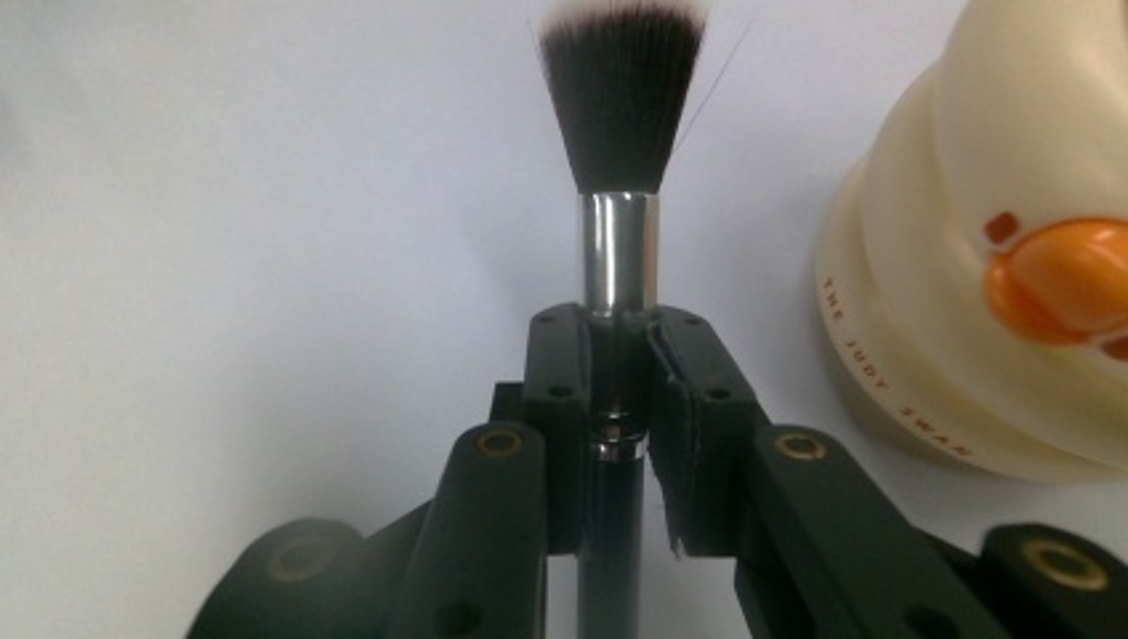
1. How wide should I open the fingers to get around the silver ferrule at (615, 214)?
For the silver ferrule at (615, 214), the width is 0.011m.
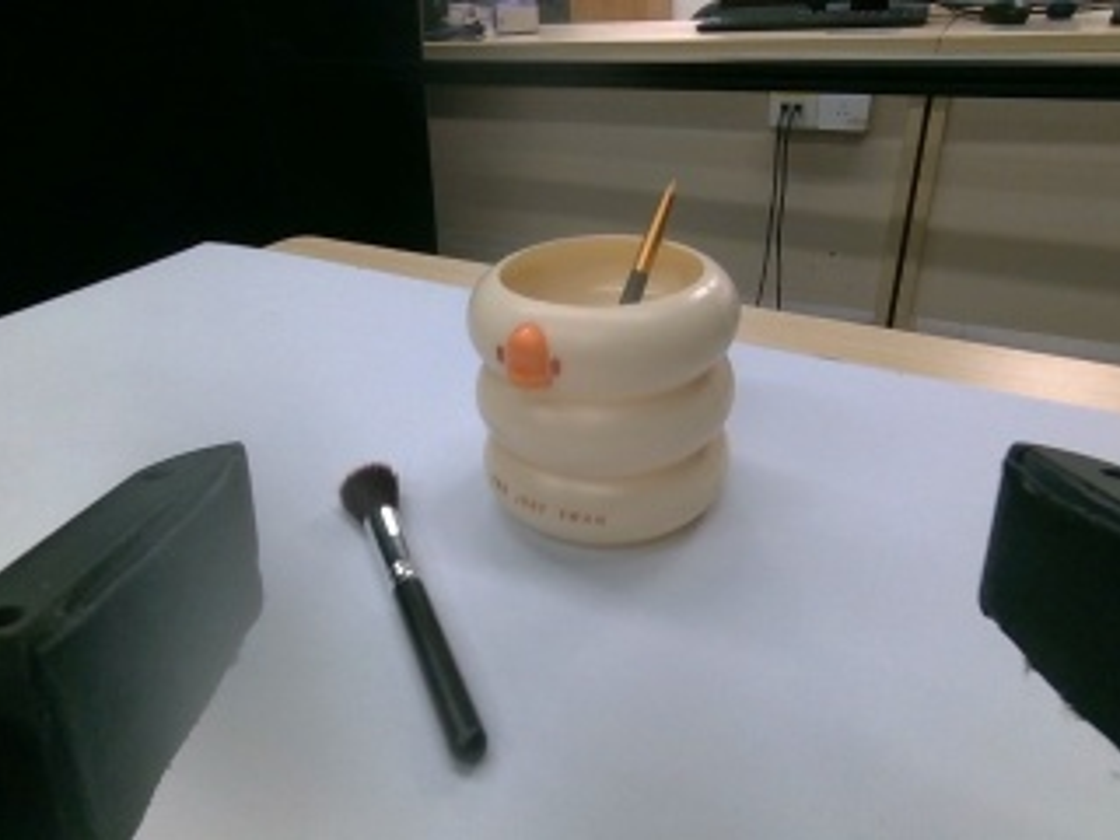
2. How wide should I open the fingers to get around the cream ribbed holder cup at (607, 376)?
For the cream ribbed holder cup at (607, 376), the width is 0.096m.
